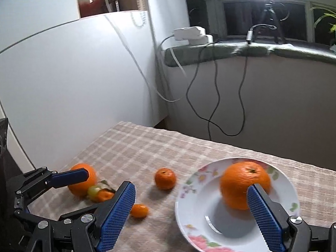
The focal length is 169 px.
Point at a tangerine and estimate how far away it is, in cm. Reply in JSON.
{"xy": [165, 178], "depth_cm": 27.9}
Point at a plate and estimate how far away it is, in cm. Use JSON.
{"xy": [196, 240], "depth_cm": 18.1}
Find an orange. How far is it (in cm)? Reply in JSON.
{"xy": [240, 182], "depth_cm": 20.9}
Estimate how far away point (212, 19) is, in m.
1.044
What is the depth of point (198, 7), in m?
0.939
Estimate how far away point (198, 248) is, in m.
0.168
